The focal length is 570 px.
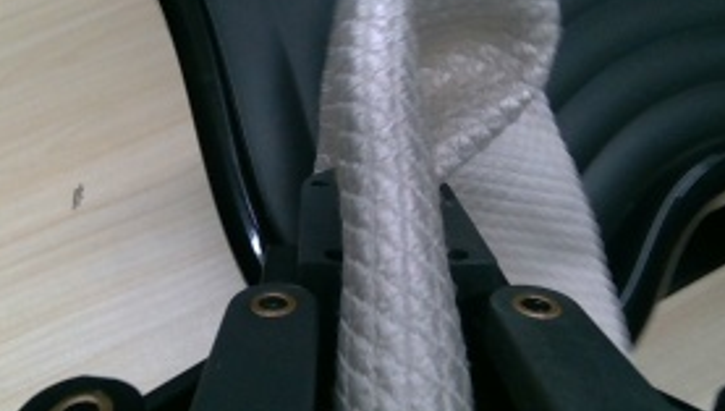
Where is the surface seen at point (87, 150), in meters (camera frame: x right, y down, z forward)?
(-0.160, -0.032, 0.318)

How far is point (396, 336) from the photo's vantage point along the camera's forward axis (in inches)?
2.80

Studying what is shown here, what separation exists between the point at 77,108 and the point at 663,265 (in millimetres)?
317

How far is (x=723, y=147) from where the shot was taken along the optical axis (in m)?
0.179

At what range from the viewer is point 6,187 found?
0.307 metres

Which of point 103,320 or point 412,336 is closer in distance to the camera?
point 412,336

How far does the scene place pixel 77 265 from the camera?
284 mm

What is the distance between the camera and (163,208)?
300 millimetres

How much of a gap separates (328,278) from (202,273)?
21.4 centimetres

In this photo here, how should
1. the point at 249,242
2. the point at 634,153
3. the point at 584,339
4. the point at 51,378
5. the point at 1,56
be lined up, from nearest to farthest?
the point at 584,339 → the point at 249,242 → the point at 634,153 → the point at 51,378 → the point at 1,56

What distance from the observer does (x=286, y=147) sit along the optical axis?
0.156m

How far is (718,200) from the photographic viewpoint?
0.583 feet

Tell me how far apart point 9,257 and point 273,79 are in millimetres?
215

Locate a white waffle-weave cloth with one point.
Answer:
(441, 82)

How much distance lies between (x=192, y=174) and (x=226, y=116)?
17.1 centimetres

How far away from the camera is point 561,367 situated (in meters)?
0.063

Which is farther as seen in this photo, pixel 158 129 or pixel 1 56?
pixel 1 56

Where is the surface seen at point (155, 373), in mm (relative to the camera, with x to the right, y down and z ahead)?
(-96, 77, 258)
